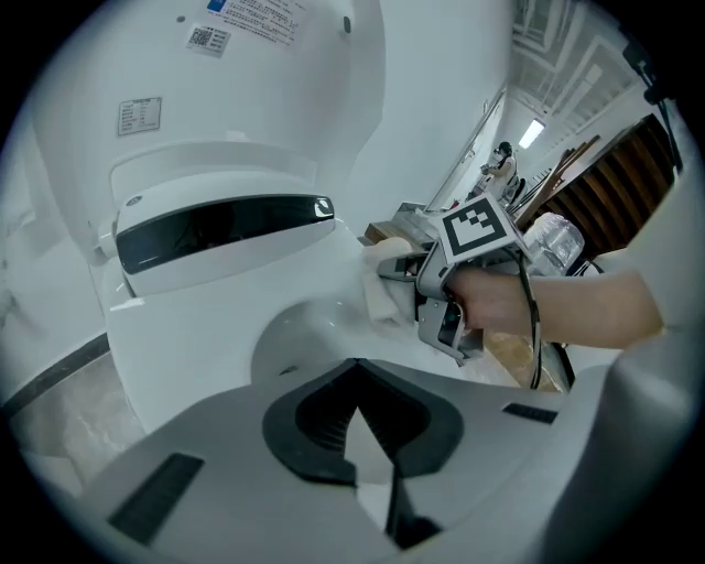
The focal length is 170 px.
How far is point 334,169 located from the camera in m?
0.279

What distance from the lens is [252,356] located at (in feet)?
0.501

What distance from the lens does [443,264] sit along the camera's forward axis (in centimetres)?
15.1

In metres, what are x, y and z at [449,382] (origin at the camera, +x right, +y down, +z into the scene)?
(0.048, 0.050, 0.068)

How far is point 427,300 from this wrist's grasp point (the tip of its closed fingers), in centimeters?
10.7

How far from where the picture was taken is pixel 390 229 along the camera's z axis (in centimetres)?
123.7

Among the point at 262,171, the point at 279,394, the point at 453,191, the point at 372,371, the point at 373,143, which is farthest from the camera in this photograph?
the point at 453,191

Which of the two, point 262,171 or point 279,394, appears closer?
point 279,394

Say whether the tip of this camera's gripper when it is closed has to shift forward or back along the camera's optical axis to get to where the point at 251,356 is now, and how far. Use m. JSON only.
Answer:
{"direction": "forward", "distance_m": 0.041}

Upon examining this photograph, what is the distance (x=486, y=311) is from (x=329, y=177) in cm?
32.4

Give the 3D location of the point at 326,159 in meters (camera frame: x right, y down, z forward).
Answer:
(-0.049, -0.231, 0.268)

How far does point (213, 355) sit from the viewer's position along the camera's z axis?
11.9 cm

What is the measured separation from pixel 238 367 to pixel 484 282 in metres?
0.247

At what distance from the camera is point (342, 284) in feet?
0.862

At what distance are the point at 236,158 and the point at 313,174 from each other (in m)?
0.147

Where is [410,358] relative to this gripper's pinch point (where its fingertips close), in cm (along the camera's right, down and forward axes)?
(8.5, 7.1, 13.7)

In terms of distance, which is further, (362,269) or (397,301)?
(362,269)

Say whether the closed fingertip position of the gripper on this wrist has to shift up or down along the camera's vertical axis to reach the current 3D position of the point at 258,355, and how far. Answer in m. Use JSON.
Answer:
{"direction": "down", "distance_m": 0.029}

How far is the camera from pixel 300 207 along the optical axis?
0.221 meters

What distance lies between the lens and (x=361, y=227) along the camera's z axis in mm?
1115

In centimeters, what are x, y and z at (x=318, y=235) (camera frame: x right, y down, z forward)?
(-5.5, -7.6, 26.0)

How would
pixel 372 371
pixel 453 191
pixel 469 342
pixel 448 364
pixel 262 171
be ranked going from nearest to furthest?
pixel 372 371, pixel 469 342, pixel 262 171, pixel 448 364, pixel 453 191

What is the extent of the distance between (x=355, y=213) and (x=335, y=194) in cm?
66.3

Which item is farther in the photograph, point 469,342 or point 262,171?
point 262,171

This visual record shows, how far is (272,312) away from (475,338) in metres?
0.232

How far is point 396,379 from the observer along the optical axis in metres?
0.078

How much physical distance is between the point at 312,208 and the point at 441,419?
0.271 metres
